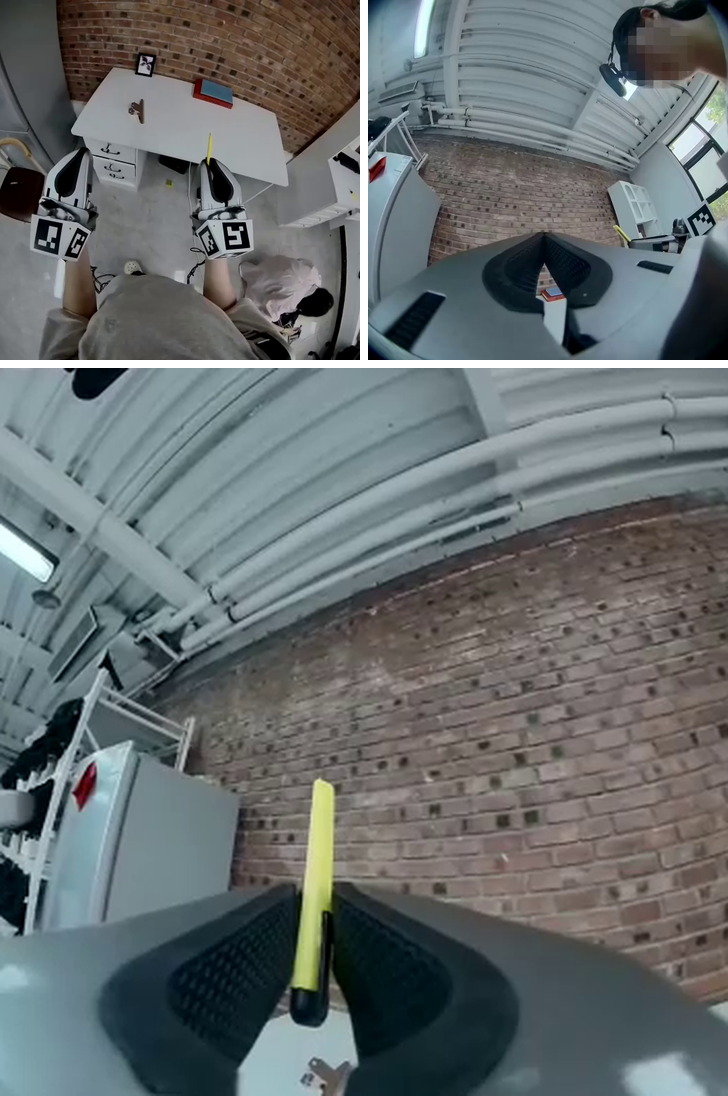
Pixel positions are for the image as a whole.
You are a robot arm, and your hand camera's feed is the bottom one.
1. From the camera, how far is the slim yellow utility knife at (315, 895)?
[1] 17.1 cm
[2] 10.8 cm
[2] 10.8 cm
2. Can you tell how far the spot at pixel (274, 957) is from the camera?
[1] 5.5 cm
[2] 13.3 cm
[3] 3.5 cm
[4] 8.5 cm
[4] 8.5 cm
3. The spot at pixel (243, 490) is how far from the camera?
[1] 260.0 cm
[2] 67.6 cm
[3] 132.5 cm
[3] 132.5 cm
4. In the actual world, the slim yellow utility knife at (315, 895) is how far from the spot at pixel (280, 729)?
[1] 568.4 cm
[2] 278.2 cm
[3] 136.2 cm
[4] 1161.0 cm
[3] 136.2 cm
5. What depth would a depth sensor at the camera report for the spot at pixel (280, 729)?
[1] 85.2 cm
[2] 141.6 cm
[2] 141.6 cm
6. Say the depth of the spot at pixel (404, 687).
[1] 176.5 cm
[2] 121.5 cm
[2] 121.5 cm
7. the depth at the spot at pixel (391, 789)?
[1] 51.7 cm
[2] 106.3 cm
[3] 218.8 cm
[2] 106.3 cm
